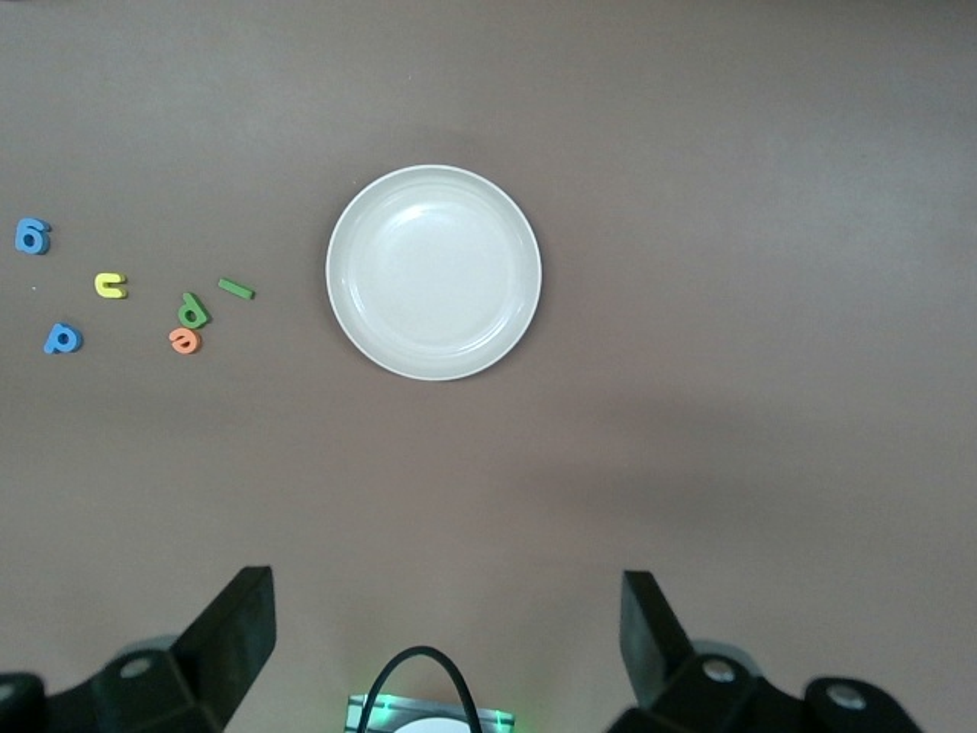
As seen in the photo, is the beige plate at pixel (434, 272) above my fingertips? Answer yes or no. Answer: Yes
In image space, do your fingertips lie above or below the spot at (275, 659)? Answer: Above
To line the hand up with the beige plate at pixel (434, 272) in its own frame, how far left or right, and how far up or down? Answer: Left by 4.1cm, up by 10.4cm
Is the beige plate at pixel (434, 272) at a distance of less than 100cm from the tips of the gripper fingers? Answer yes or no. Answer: Yes
